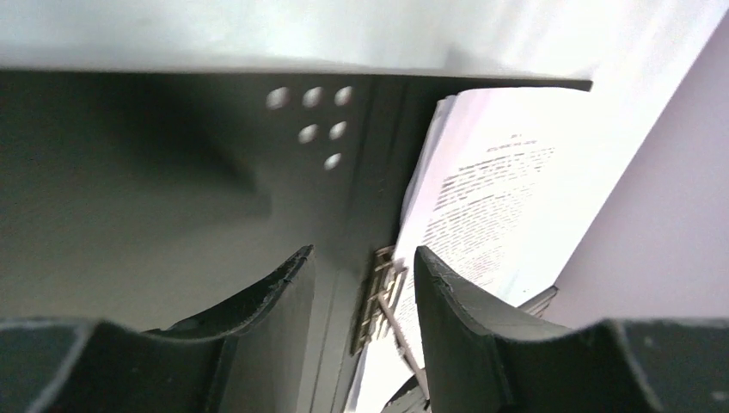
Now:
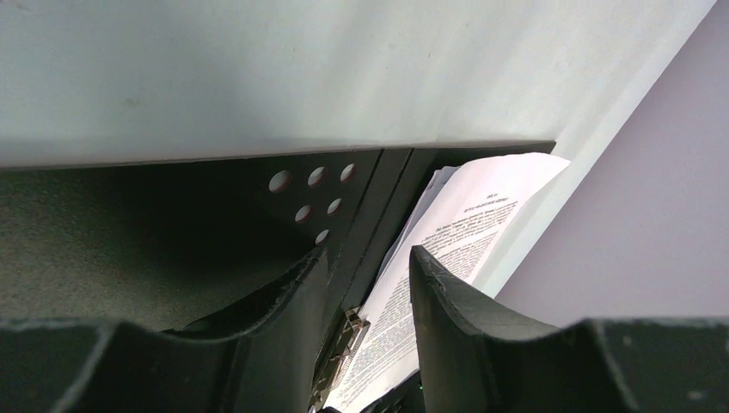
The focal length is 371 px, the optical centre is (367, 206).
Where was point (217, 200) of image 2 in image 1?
[221, 114]
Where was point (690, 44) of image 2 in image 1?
out of view
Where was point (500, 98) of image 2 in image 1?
[516, 26]
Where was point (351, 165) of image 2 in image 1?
[348, 88]
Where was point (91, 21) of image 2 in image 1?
out of view
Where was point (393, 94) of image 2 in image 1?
[384, 13]
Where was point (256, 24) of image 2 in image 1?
out of view
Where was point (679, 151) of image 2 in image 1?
out of view
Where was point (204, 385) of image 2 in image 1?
on the gripper
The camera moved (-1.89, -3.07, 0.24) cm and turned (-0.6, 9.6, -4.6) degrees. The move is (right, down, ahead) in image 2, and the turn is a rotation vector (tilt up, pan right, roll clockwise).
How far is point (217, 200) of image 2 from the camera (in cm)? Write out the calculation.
Match in image 1: (221, 114)
Lens distortion: small
Corrected for the turn = (221, 114) rotated by (0.6, -9.6, 4.6) degrees = (152, 87)
Parallax in y = 87 - 200 = -113 px
Pixels from centre = 87 - 206 = -119 px
Depth = (focal length * move down - pixels from centre * move ahead) / parallax = (371 * (-3.07) - (-119) * 0.24) / (-113) = (-1138.97 - (-28.56)) / (-113) = -1110.41 / (-113) = 9.8 cm
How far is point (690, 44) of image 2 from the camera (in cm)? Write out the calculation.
Match in image 1: out of view, so can't triangulate
Depth ≈ 57.7 cm
